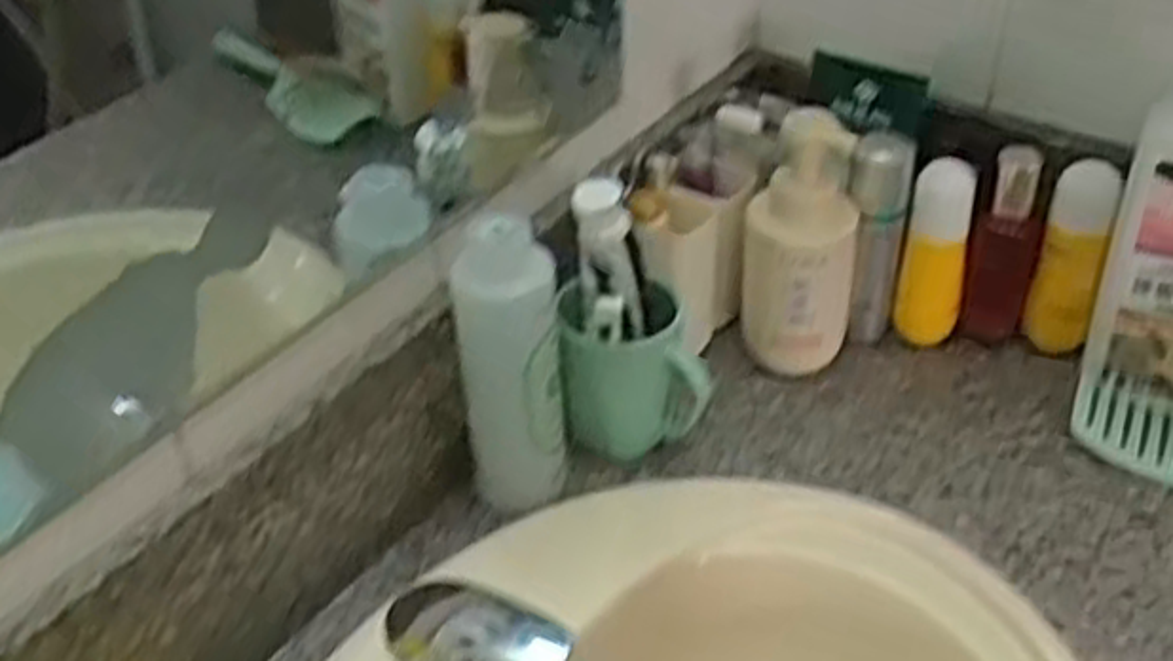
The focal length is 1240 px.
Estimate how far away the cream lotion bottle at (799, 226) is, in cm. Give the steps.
Endpoints: (813, 107), (785, 376)
True size ≈ 18.9 cm
Apparent size = √((813 - 785)² + (376 - 107)²) = 270 px
Distance from the camera = focal length · true size / apparent size = 1240 · 18.9 / 270 = 86.8 cm
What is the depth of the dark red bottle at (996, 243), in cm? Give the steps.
Endpoints: (1025, 143), (986, 344)
True size ≈ 14.7 cm
Apparent size = √((1025 - 986)² + (344 - 143)²) = 205 px
Distance from the camera = focal length · true size / apparent size = 1240 · 14.7 / 205 = 88.9 cm
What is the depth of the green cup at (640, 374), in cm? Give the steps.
Endpoints: (648, 280), (648, 452)
True size ≈ 11.7 cm
Apparent size = 452 - 280 = 172 px
Distance from the camera = focal length · true size / apparent size = 1240 · 11.7 / 172 = 84.3 cm
